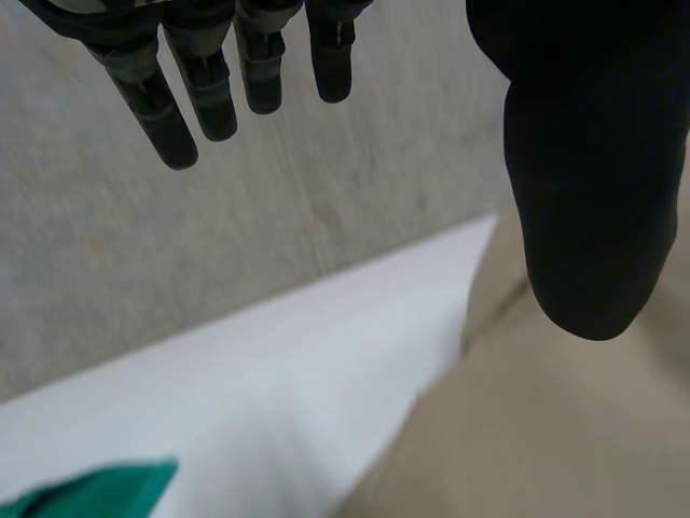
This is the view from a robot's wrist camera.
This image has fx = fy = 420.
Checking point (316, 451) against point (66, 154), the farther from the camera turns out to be point (66, 154).
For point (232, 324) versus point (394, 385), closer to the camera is point (394, 385).
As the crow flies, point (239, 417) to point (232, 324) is 9.1 in.
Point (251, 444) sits 14.7 in from the camera.
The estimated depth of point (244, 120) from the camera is 24.5 in.
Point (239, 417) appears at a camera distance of 16.3 in.
